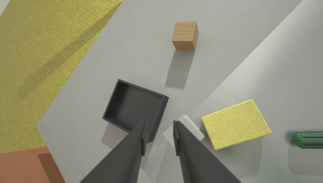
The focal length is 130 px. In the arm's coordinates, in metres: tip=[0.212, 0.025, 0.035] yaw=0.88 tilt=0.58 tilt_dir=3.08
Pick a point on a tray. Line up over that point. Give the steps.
Tray: pixel (135, 107)
Going straight down, the gripper lands at: (186, 124)
Gap right in the image ≈ -0.131 m
Gap up in the image ≈ 0.037 m
Image right, in the arm's axes = (cos(yaw), sin(yaw)) = (cos(0.88), sin(0.88)) = (0.637, 0.771)
Image up, in the arm's axes = (-sin(yaw), cos(yaw)) = (-0.771, 0.637)
Move = gap right * image right + gap up * image up = -0.131 * (0.637, 0.771) + 0.037 * (-0.771, 0.637) = (-0.112, -0.077) m
New position = tip + move = (0.212, 0.025) + (-0.112, -0.077) = (0.100, -0.052) m
Length of the move = sqrt((-0.112)^2 + (-0.077)^2) = 0.136 m
Lined up already (within 0.02 m)? 0.136 >= 0.02, so no
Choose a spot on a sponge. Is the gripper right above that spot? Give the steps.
Sponge: pixel (235, 125)
Going straight down, the gripper lands at: (186, 124)
Gap right in the image ≈ 0.078 m
Gap up in the image ≈ -0.002 m
Image right, in the arm's axes = (cos(yaw), sin(yaw)) = (cos(0.88), sin(0.88)) = (0.637, 0.771)
Image up, in the arm's axes = (-sin(yaw), cos(yaw)) = (-0.771, 0.637)
Move = gap right * image right + gap up * image up = 0.078 * (0.637, 0.771) + (-0.002) * (-0.771, 0.637) = (0.051, 0.059) m
New position = tip + move = (0.212, 0.025) + (0.051, 0.059) = (0.263, 0.084) m
Length of the move = sqrt(0.051^2 + 0.059^2) = 0.078 m
Lined up (within 0.02 m)? 0.078 >= 0.02, so no
